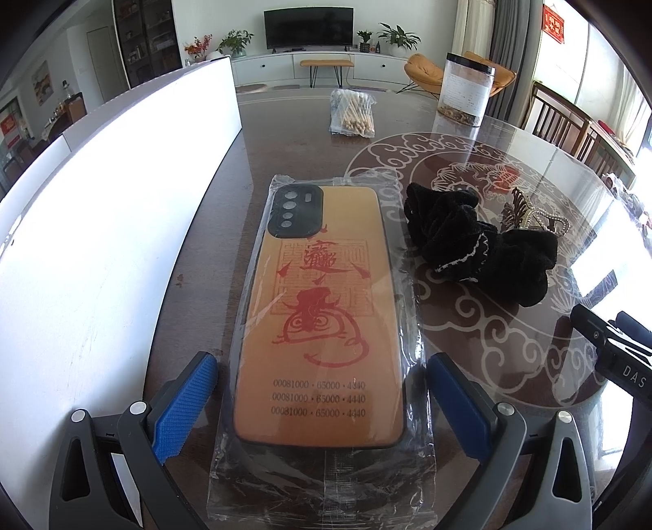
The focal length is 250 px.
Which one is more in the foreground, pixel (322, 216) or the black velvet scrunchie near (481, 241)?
black velvet scrunchie near (481, 241)

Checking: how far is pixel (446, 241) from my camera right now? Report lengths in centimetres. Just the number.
11.8

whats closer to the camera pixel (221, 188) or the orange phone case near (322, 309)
orange phone case near (322, 309)

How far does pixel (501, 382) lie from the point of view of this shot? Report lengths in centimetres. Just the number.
10.2

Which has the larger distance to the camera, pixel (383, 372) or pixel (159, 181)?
pixel (159, 181)

